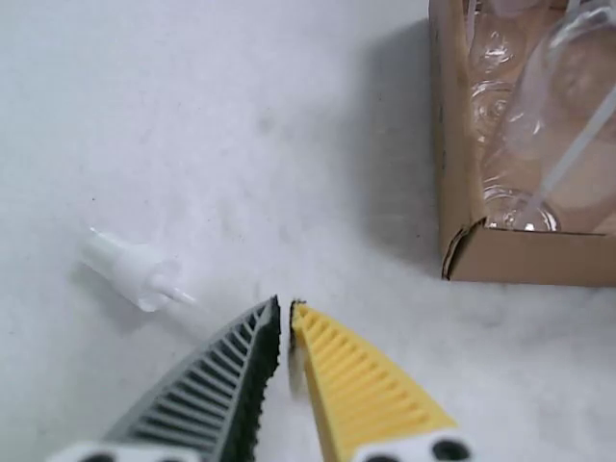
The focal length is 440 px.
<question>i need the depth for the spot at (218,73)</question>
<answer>197 millimeters</answer>
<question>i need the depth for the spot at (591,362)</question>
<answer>147 millimeters</answer>
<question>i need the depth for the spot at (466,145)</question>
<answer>130 millimeters</answer>
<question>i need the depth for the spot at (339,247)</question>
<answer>166 millimeters</answer>
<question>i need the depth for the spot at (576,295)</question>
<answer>155 millimeters</answer>
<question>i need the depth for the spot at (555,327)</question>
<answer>151 millimeters</answer>
